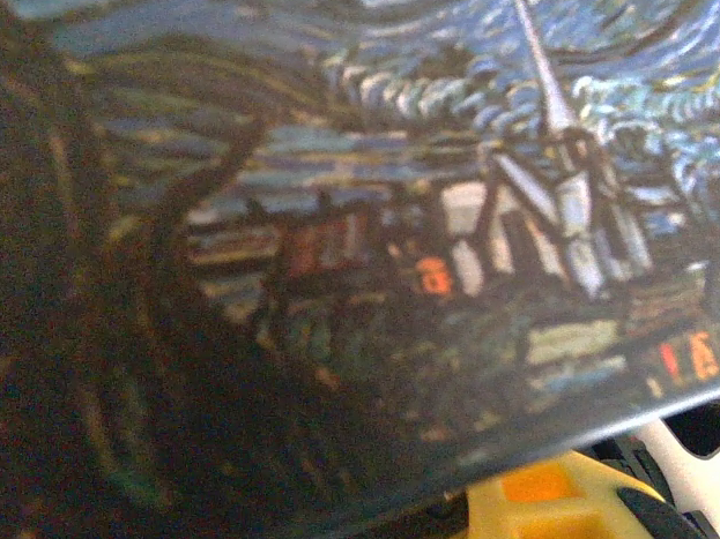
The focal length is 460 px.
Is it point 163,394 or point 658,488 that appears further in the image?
point 658,488

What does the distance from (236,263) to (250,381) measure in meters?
0.02

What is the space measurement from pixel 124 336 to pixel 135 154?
1.03 inches

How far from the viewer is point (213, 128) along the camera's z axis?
0.07 metres

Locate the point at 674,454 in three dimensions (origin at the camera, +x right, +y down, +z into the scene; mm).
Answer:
(112, 66, 162)

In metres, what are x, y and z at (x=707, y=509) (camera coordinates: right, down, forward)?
(0.122, 0.084, 0.160)

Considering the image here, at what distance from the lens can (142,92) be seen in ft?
0.22

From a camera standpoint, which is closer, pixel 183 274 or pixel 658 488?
pixel 183 274

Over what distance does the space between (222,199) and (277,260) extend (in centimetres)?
1.2

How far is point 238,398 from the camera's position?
0.06 m

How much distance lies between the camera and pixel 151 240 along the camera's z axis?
0.06 meters

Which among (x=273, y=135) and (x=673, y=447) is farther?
(x=673, y=447)

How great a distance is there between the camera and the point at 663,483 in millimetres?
155

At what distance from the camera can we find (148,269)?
63 mm

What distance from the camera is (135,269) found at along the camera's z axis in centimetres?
6.3

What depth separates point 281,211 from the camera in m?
0.07
